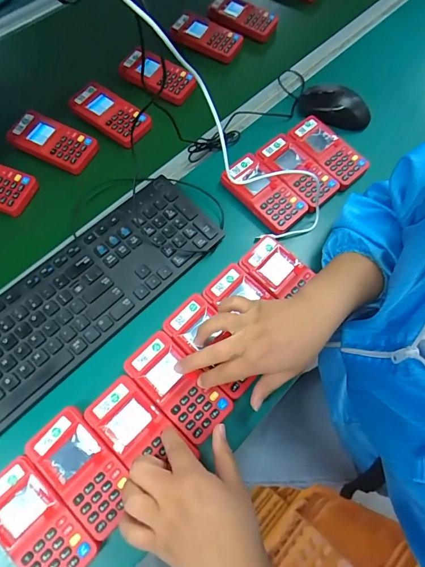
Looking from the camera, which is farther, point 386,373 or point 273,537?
point 273,537

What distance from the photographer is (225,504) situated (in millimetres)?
292

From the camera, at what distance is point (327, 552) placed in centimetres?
45.6

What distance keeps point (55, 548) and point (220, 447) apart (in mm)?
181

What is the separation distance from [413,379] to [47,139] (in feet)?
1.82

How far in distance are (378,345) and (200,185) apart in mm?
305

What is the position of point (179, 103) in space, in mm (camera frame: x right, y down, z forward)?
(-51, -284, 570)

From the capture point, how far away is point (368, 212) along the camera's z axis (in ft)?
1.35

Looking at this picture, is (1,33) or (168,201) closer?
(168,201)

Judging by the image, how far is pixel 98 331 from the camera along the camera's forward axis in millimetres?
419

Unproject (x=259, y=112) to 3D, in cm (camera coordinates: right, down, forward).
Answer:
(6.9, -25.1, 53.1)

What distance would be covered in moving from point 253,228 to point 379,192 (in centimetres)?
16.0

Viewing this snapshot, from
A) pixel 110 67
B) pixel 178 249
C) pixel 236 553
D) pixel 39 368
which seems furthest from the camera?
pixel 110 67

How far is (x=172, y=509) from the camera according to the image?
29.2cm

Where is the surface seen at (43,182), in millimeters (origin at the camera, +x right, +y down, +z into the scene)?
(-282, -168, 601)

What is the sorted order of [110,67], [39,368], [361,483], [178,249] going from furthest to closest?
[110,67], [361,483], [178,249], [39,368]

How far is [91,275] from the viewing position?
44.1 centimetres

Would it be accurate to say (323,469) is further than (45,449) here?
Yes

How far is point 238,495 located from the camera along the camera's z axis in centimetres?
30.4

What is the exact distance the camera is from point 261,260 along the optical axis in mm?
448

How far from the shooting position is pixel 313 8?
0.63m

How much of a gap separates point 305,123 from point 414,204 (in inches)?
9.17

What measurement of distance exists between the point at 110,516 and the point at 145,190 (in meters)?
0.37
